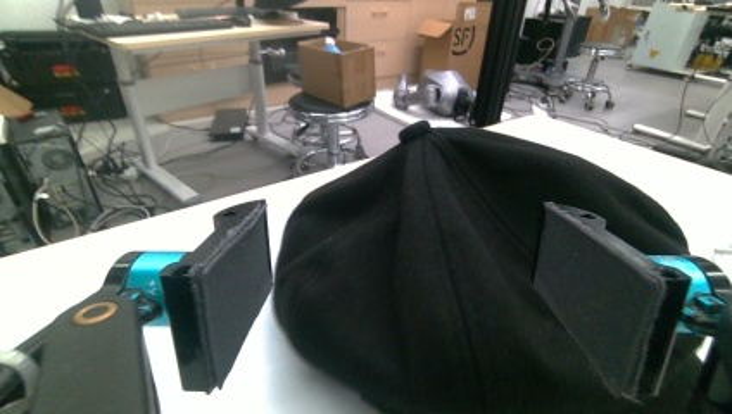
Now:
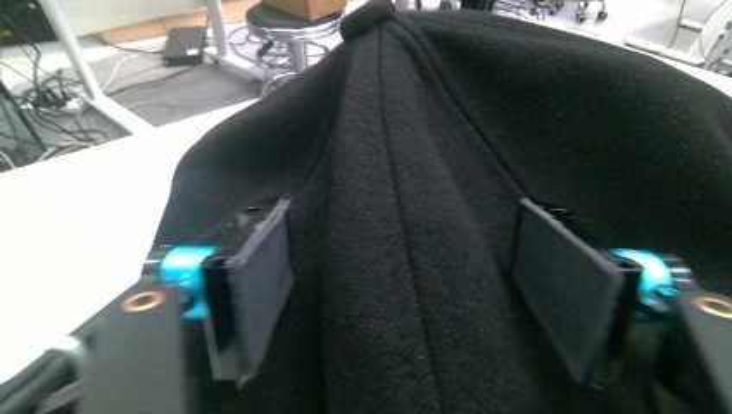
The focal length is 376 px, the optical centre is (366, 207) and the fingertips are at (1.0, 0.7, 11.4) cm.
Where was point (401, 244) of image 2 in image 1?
[443, 257]
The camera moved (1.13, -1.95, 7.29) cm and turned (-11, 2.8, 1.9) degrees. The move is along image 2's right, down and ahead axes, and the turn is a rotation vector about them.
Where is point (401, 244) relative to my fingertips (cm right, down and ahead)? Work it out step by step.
In image 1: (443, 257)
Lens distortion: small
Corrected for the turn = (443, 257) rotated by (11, -2.8, -1.9) degrees = (424, 182)
Parallax in y = 182 − 244 = -62 px
Pixels from centre = 182 − 207 = -25 px
Depth = (focal length × move down − pixels from centre × move ahead) / parallax = (376 × (-1.95) − (-25) × 7.29) / (-62) = (-733.2 − (-182.25)) / (-62) = -550.95 / (-62) = 8.9 cm
Right of the camera = (x − centre x) × depth / focal length = (401 − 366) × 8.9 / 376 = 0.8 cm
Down from the camera = (y − centre y) × depth / focal length = (244 − 207) × 8.9 / 376 = 0.9 cm
From the fingertips = (right, down, depth) − fingertips = (0.8, 0.9, 8.9) − (1.0, 0.7, 11.4) = (-0.2, 0.2, -2.5) cm
Between the fingers? yes
